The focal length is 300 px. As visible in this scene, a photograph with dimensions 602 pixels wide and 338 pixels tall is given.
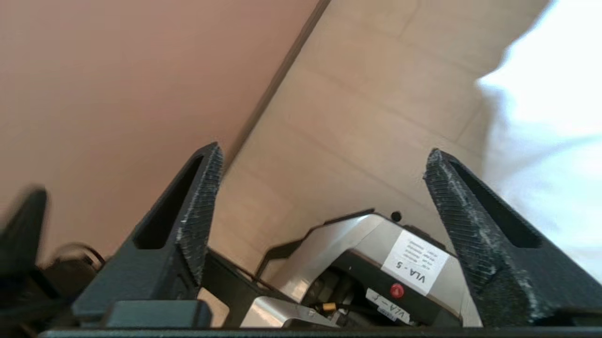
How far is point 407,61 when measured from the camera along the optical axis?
918 millimetres

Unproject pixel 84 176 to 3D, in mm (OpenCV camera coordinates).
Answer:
(-434, 11, 597)

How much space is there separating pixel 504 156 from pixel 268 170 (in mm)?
733

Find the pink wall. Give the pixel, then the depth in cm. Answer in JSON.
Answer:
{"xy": [94, 70], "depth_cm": 50.8}

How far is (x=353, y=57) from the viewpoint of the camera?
0.979 meters

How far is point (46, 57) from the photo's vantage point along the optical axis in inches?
17.59

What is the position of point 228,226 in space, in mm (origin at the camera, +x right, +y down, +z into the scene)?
(-275, 206, 1121)

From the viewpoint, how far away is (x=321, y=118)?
1003mm

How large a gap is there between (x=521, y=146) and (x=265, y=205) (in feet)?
2.577

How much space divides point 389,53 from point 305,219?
591 millimetres

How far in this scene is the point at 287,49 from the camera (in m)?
0.925

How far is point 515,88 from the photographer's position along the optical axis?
479 millimetres

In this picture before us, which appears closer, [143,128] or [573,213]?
[573,213]

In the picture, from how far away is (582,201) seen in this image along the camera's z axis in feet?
1.155

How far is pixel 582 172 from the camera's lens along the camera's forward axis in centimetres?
35.4

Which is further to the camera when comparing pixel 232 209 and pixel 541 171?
pixel 232 209

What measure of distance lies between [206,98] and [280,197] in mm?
434
